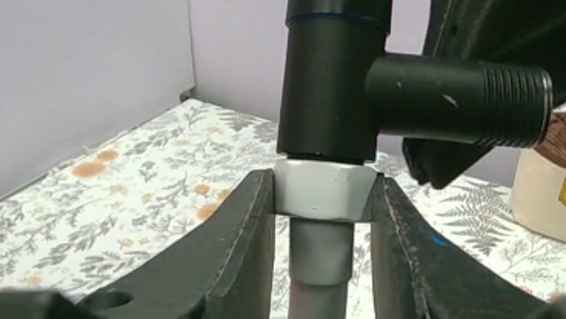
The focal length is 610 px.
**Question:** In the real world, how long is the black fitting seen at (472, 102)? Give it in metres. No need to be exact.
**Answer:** 0.04 m

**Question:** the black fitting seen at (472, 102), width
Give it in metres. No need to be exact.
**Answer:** 0.02 m

